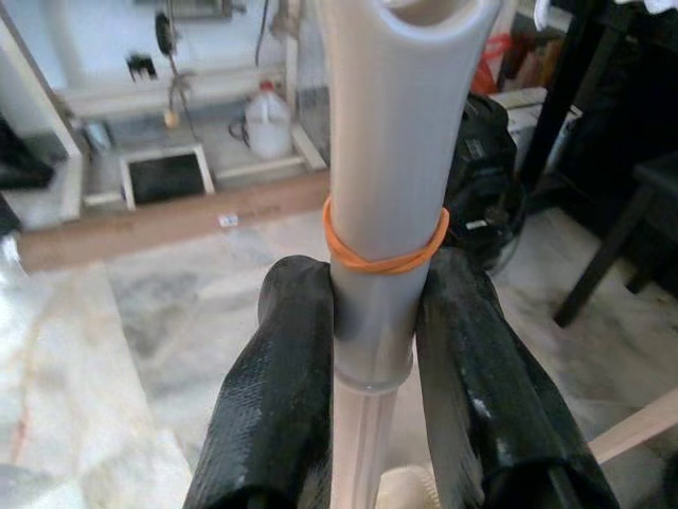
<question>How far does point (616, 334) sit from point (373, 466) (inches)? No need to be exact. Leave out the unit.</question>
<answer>44</answer>
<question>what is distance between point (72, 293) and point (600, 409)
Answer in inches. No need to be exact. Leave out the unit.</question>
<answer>50</answer>
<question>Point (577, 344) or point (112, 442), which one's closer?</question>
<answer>point (112, 442)</answer>
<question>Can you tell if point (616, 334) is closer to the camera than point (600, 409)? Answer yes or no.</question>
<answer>no</answer>
